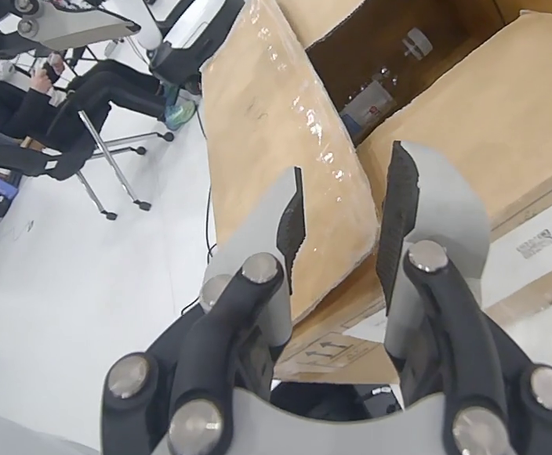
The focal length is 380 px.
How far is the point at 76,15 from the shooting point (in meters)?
0.201

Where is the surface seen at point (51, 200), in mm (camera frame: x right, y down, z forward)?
(-2050, -267, 3789)

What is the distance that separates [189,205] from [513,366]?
1977mm

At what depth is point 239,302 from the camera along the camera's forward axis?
8.3 centimetres

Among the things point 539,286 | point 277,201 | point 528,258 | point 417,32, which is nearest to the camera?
point 277,201

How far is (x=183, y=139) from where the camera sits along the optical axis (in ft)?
7.537

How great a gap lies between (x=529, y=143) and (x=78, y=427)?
2.395 meters

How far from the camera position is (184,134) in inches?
90.78

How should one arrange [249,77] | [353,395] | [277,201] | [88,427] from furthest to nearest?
[88,427] → [353,395] → [249,77] → [277,201]

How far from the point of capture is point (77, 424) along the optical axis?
6.779 ft

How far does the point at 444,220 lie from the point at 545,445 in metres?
0.048

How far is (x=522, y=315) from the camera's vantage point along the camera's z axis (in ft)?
0.779

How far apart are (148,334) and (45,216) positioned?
2503 millimetres

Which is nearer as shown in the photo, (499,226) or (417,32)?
(499,226)

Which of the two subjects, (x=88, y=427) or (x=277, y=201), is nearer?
(x=277, y=201)

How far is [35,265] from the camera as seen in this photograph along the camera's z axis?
11.142 ft

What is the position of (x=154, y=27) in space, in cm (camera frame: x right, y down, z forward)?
(-71.8, -114.9, 217.0)

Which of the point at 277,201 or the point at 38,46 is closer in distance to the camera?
the point at 277,201

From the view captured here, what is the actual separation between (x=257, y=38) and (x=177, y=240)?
1713 mm

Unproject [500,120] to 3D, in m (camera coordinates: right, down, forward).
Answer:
(0.096, -0.045, 0.146)

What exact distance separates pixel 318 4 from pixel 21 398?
3101 millimetres

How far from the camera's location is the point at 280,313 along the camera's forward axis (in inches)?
3.55

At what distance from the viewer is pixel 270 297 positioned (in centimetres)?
8.5
